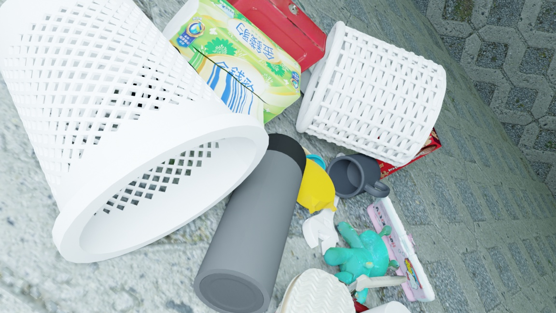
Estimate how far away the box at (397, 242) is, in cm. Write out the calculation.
Opposite edges: (377, 199), (425, 301)
Actual size ≈ 20.9 cm
Size in pixels = √((425 - 377)² + (301 - 199)²) = 113 px
Focal length ≈ 440 px
Distance from the camera = focal length · actual size / size in pixels = 440 · 20.9 / 113 = 81.4 cm
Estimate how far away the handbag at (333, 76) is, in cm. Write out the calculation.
Opposite edges: (334, 34), (304, 131)
Actual size ≈ 19.5 cm
Size in pixels = √((334 - 304)² + (131 - 34)²) = 102 px
Distance from the camera = focal length · actual size / size in pixels = 440 · 19.5 / 102 = 84.1 cm
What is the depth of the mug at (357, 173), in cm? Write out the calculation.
Opposite edges: (326, 172), (381, 172)
Actual size ≈ 9.3 cm
Size in pixels = 381 - 326 = 55 px
Distance from the camera = focal length · actual size / size in pixels = 440 · 9.3 / 55 = 74.4 cm
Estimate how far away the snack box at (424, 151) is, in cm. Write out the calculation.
Opposite edges: (380, 170), (438, 137)
Actual size ≈ 14.4 cm
Size in pixels = √((438 - 380)² + (170 - 137)²) = 67 px
Distance from the camera = focal length · actual size / size in pixels = 440 · 14.4 / 67 = 94.6 cm
